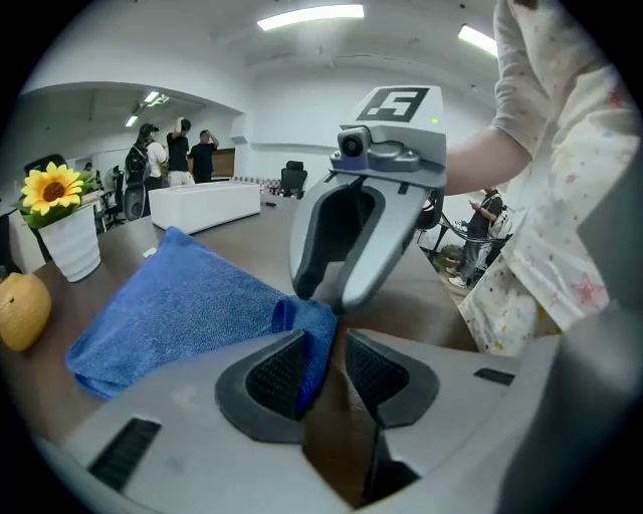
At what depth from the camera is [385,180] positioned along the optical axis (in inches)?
4.08

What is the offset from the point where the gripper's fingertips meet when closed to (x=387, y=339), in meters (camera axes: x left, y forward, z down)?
(-0.033, -0.021, 0.001)

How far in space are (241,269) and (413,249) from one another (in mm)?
394

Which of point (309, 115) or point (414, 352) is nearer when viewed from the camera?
point (414, 352)

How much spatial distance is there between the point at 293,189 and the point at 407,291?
2.891m

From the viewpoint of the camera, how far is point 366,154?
0.106 meters

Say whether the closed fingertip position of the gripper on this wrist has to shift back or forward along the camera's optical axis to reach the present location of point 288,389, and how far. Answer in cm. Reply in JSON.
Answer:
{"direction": "back", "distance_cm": 2.9}

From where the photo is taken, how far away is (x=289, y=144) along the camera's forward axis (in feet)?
8.073

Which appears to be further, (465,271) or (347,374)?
(465,271)

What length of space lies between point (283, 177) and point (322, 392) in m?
3.091

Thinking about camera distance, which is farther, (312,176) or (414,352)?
(312,176)

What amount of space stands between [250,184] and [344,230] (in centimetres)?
40.3

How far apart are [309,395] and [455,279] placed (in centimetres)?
258.5

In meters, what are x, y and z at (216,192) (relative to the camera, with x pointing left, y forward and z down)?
(0.237, 0.277, -0.143)

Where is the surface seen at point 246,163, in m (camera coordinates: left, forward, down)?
(1.691, 2.775, -2.043)

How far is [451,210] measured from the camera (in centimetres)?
214.7

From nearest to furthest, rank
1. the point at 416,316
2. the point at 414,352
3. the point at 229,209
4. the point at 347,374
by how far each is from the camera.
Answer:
the point at 414,352, the point at 347,374, the point at 416,316, the point at 229,209

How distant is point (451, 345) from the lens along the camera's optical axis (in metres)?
0.122

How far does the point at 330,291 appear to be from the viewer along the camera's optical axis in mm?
179

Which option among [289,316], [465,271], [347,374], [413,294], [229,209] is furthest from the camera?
[465,271]

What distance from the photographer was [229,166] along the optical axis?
9.467 feet

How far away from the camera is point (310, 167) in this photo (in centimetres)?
260.8

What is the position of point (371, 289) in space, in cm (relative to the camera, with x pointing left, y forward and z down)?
(-2.4, 7.6, 1.7)

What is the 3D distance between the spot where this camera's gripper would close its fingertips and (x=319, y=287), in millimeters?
76

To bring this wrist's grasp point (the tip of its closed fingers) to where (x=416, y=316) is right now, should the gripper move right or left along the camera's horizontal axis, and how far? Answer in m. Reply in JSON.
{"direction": "right", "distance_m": 0.102}

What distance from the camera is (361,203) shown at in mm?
126

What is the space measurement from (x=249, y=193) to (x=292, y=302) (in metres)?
0.361
